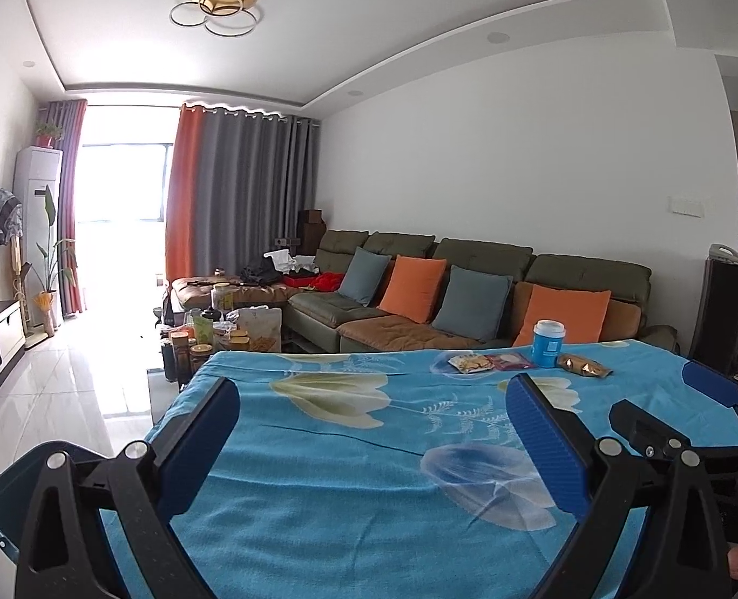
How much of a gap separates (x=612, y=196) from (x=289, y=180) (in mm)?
3665

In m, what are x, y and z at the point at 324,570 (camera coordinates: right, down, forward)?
(-0.029, 0.176, 0.161)

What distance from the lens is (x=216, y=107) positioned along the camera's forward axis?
3215 mm

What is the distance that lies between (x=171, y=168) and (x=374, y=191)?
7.718ft

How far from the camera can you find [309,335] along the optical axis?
231.2 cm

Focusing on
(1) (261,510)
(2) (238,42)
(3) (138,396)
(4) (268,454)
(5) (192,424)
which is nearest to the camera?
(5) (192,424)

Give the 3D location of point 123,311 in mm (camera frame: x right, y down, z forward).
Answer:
(-2807, 169, 3038)

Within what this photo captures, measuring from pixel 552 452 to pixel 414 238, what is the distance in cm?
256.3

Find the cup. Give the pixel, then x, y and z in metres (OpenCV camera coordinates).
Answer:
(548, 342), at (0.318, 0.079, 0.524)

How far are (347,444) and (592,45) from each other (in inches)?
100.48

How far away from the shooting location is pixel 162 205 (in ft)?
10.736

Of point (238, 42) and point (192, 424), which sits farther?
point (238, 42)

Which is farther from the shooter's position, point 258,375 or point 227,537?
point 258,375

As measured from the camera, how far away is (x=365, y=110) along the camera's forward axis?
3306mm

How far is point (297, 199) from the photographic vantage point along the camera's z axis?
13.613 ft

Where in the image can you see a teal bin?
(2, 498)

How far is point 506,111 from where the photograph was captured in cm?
198.2

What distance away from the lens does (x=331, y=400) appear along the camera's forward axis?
39.7 cm

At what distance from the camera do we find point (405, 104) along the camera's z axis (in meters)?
2.803
